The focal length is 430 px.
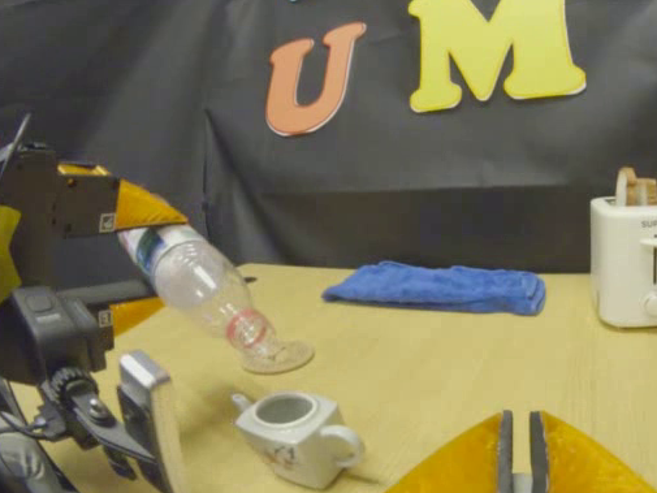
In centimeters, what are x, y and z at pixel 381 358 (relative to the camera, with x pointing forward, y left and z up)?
(46.3, -5.4, -14.5)

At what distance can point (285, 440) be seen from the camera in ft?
0.77

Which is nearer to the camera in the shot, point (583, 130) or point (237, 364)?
point (237, 364)

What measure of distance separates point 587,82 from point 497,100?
17.2 centimetres

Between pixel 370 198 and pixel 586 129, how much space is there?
460mm

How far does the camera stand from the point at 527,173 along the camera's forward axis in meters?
0.64

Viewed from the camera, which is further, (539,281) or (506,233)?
(506,233)

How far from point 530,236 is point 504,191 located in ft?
0.34

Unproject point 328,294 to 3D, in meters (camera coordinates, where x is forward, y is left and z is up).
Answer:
(0.715, 0.002, -0.092)

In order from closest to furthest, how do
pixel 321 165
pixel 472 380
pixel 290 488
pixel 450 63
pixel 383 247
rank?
pixel 290 488
pixel 472 380
pixel 450 63
pixel 383 247
pixel 321 165

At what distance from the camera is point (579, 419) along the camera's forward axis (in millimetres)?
255

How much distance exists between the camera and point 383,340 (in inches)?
20.36

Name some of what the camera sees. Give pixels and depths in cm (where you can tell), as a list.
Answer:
- folded blue cloth (436, 286): 65.5 cm
- white teapot (297, 432): 24.0 cm
- bottle (212, 295)
- white toaster (644, 260): 35.2 cm

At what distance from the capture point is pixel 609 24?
474 mm

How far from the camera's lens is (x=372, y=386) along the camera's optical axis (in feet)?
1.31

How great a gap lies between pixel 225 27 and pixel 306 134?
2.230 ft

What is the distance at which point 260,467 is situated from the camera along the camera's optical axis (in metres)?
0.29

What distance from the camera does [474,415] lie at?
12.17 inches
